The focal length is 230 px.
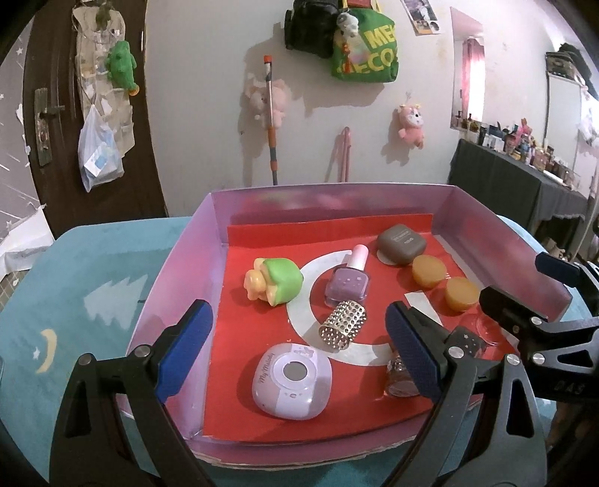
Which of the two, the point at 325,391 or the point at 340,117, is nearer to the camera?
the point at 325,391

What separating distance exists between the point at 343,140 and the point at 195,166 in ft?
2.66

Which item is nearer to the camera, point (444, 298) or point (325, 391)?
point (325, 391)

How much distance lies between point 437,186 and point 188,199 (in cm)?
130.9

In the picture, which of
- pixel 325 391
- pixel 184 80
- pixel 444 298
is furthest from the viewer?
pixel 184 80

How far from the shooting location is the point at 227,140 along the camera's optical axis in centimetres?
108.4

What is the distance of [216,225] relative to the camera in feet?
0.80

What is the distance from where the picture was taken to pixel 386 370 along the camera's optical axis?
0.448 feet

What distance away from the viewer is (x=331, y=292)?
0.602 ft

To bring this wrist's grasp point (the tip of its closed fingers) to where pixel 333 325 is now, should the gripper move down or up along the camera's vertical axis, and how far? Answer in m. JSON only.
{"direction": "down", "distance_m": 0.024}

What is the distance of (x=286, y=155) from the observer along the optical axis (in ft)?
3.78

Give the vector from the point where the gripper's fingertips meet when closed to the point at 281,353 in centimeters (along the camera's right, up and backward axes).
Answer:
(-1.0, -3.5, 0.3)

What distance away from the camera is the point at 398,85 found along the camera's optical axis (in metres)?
0.94

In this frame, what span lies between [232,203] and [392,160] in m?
1.20

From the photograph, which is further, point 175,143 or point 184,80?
point 175,143

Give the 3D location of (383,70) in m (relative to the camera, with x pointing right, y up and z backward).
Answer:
(0.391, 0.761, -0.789)

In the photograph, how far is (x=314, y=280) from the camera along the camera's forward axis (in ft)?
0.71

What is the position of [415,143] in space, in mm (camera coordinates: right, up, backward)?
(632, 514, -1050)

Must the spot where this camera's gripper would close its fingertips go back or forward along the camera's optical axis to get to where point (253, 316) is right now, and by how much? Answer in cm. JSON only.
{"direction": "forward", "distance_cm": 5.2}

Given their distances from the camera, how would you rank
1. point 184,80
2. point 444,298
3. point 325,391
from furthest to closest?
point 184,80, point 444,298, point 325,391

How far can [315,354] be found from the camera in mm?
130

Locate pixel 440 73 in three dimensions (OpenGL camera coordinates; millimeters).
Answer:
(820, 951, -875)

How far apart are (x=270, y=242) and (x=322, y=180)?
3.452ft

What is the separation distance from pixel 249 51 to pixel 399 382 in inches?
49.36

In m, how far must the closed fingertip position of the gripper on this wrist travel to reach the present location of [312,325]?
0.06

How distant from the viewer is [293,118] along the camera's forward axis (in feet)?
3.42

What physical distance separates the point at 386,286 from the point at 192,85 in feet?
4.04
